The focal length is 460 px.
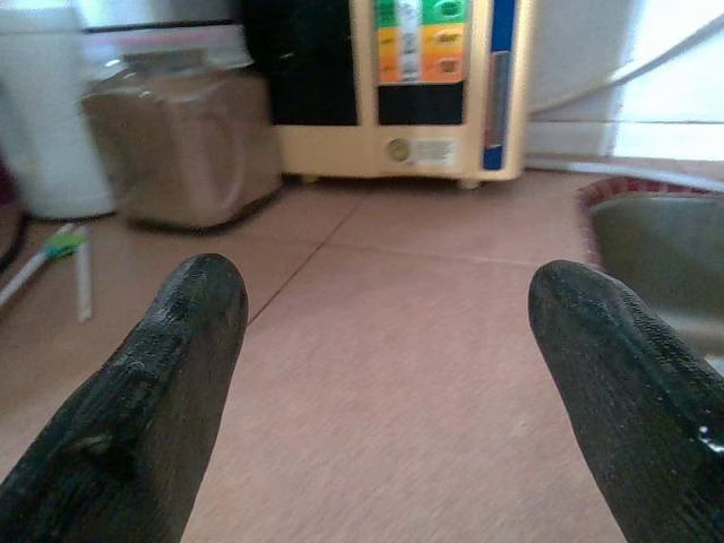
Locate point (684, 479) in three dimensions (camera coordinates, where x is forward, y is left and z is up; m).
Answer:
(0.059, -0.042, -0.026)

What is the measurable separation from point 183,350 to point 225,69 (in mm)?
303

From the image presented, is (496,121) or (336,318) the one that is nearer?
(336,318)

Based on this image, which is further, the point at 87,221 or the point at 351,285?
the point at 87,221

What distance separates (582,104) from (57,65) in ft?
1.56

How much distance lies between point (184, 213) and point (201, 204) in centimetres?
1.7

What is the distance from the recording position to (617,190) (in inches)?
16.49

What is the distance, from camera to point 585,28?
441mm

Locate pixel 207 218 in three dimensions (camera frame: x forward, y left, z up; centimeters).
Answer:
(34.2, 11.8, 4.2)

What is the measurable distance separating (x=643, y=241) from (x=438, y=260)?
24.6 centimetres

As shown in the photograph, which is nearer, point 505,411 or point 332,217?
point 505,411

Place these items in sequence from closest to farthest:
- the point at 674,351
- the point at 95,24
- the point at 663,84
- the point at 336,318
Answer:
the point at 674,351, the point at 336,318, the point at 95,24, the point at 663,84

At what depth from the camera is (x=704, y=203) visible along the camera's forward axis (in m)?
0.40

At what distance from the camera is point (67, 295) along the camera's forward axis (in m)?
0.28

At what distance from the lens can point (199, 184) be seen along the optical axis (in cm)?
33.1

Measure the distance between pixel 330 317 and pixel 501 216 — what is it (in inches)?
7.14

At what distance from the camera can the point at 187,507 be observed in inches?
2.81

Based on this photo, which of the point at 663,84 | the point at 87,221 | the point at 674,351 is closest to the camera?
the point at 674,351

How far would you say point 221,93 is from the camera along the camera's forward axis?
1.042 feet

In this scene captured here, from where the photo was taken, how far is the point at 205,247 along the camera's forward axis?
337mm

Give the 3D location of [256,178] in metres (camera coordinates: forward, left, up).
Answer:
(0.368, 0.088, 0.078)

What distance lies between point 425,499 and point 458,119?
28.5 centimetres

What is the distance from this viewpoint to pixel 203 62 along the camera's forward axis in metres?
0.31
